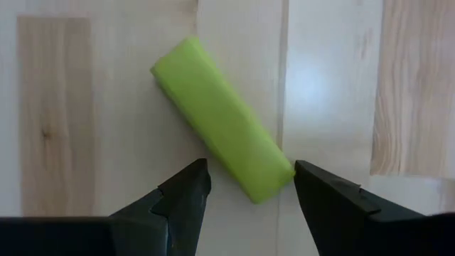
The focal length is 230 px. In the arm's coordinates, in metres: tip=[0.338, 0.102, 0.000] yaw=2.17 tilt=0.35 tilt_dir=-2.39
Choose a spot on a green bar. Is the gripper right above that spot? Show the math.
Green bar: pixel (222, 119)
Spot straight below the gripper: (254, 167)
Gap right in the picture ≈ -0.014 m
Gap up in the picture ≈ 0.023 m
Picture right, in the arm's axes = (cos(yaw), sin(yaw)) = (cos(2.17), sin(2.17)) = (-0.564, 0.826)
Picture up, in the arm's axes = (-sin(yaw), cos(yaw)) = (-0.826, -0.564)
Move = gap right × picture right + gap up × picture up = -0.014 × (-0.564, 0.826) + 0.023 × (-0.826, -0.564) = (-0.011, -0.025) m
Target = tip + move = (0.338, 0.102) + (-0.011, -0.025) = (0.327, 0.077) m
Length of the move = √((-0.011)² + (-0.025)²) = 0.027 m
Lined up (within 0.02 m)? 0.027 ≥ 0.02, so no
